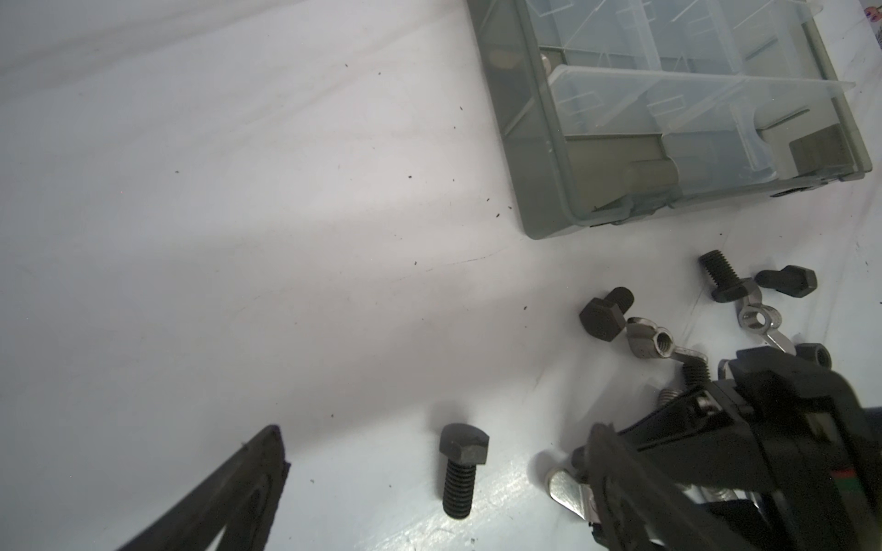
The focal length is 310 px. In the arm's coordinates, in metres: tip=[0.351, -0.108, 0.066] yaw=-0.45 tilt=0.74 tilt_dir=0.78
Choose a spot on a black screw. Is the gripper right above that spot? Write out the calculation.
Black screw: pixel (463, 444)
Spot straight below the gripper: (398, 407)
Gap right in the picture ≈ 0.026 m
Gap up in the picture ≈ -0.012 m
Picture right, in the arm's axes = (cos(yaw), sin(yaw)) = (cos(-0.45), sin(-0.45)) = (0.900, -0.435)
Picture up, in the arm's axes = (-sin(yaw), cos(yaw)) = (0.435, 0.900)
Move = gap right × picture right + gap up × picture up = 0.026 × (0.900, -0.435) + (-0.012) × (0.435, 0.900) = (0.018, -0.022) m
New position = tip + move = (0.351, -0.108) + (0.018, -0.022) = (0.369, -0.130) m
Length of the move = √(0.018² + (-0.022)²) = 0.028 m
Lined up (within 0.02 m)? 0.028 ≥ 0.02, so no
